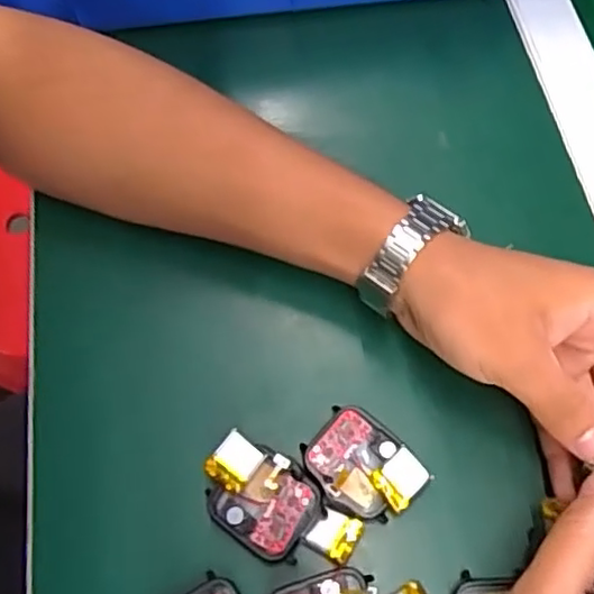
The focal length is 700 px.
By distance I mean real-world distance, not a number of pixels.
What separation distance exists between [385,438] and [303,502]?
46 mm

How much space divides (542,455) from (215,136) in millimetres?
207

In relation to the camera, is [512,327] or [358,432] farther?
[358,432]

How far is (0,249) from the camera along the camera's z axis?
75.5 centimetres

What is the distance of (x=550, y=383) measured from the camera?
268 millimetres

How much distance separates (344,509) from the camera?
1.009 ft

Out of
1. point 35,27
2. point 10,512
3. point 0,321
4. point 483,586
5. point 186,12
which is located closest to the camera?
point 483,586

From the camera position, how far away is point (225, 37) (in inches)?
17.00

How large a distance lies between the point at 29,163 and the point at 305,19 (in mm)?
193

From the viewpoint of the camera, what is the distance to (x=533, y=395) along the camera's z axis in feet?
0.89

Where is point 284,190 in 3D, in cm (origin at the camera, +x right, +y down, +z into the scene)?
(-0.5, -4.8, 31.1)

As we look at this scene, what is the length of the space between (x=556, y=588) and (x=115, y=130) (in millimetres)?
256

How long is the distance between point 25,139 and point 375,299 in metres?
0.18

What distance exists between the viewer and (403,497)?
30.0cm

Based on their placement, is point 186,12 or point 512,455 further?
point 186,12

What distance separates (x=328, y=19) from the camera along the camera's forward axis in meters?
0.43

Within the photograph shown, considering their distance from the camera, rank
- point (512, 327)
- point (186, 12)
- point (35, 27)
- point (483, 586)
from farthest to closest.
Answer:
1. point (186, 12)
2. point (35, 27)
3. point (483, 586)
4. point (512, 327)

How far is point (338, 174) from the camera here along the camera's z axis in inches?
12.28

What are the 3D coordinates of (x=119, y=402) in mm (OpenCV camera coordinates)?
(-81, 48, 332)

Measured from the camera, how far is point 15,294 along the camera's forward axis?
0.77 meters

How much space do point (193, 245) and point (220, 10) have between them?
15.6cm

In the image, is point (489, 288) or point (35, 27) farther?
point (35, 27)

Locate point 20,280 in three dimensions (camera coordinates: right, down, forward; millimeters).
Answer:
(-292, -20, 768)
